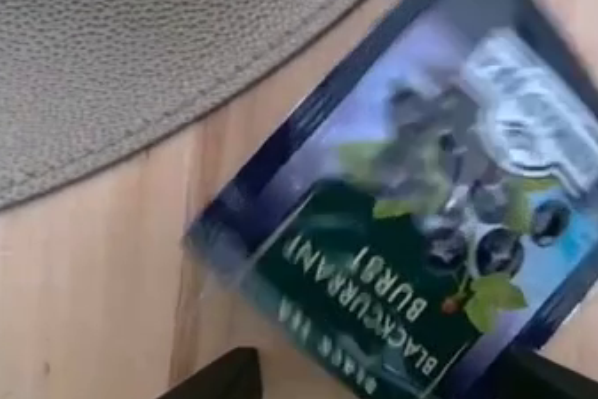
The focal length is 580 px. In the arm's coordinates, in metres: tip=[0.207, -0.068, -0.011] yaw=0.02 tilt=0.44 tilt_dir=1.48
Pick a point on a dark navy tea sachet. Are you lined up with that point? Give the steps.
Dark navy tea sachet: pixel (440, 243)
Going straight down, the gripper lands at: (382, 376)
Error right in the image ≈ 0.009 m
Error up in the image ≈ 0.025 m
Image right, in the arm's axes = (cos(yaw), sin(yaw)) = (cos(0.02), sin(0.02)) = (1.000, 0.020)
Image up, in the arm's axes = (-sin(yaw), cos(yaw)) = (-0.020, 1.000)
Move = error right × image right + error up × image up = 0.009 × (1.000, 0.020) + 0.025 × (-0.020, 1.000) = (0.008, 0.025) m
Goal = tip + move = (0.207, -0.068) + (0.008, 0.025) = (0.215, -0.043) m
Length of the move = √(0.008² + 0.025²) = 0.026 m
Lined up (within 0.02 m)? 0.026 ≥ 0.02, so no
